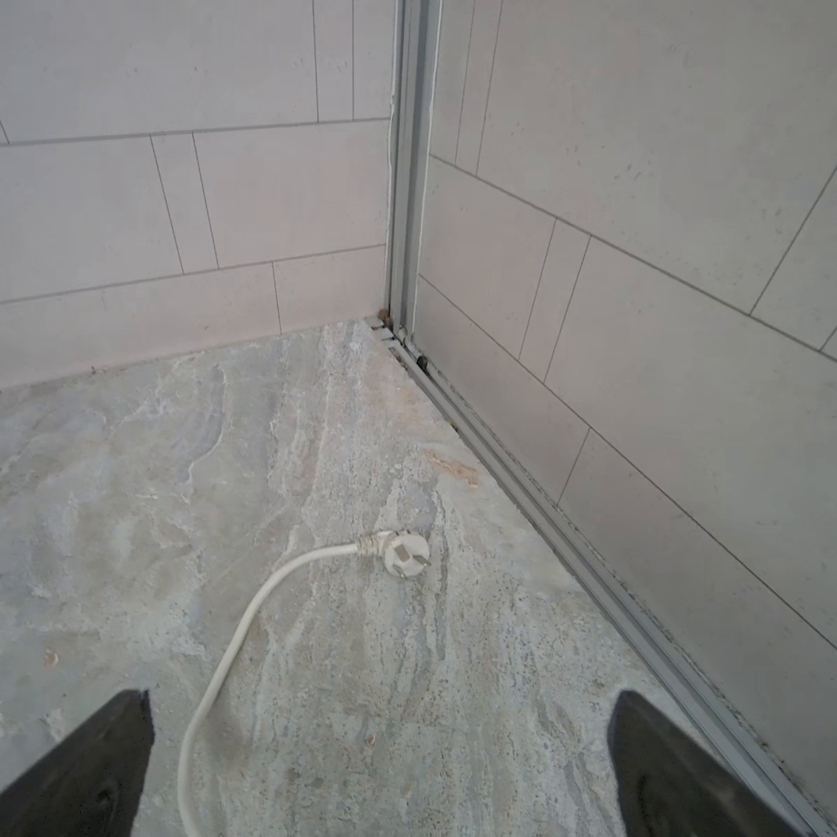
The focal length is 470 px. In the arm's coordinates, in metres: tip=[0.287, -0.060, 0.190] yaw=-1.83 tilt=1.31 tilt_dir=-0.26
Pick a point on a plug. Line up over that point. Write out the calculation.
Plug: at (407, 547)
Going straight down, the gripper lands: below the picture
Gap right in the picture ≈ 0.031 m
Gap up in the picture ≈ 0.163 m
Picture right, in the arm's axes = (cos(yaw), sin(yaw)) = (cos(-1.83), sin(-1.83)) = (-0.256, -0.967)
Picture up, in the arm's axes = (-sin(yaw), cos(yaw)) = (0.967, -0.256)
Move = gap right · picture right + gap up · picture up = 0.031 · (-0.256, -0.967) + 0.163 · (0.967, -0.256) = (0.150, -0.072) m
New position = tip + move = (0.287, -0.060) + (0.150, -0.072) = (0.437, -0.132) m
Distance to move = √(0.150² + (-0.072)²) = 0.166 m
Lined up to begin with (within 0.02 m)? 0.166 ≥ 0.02, so no
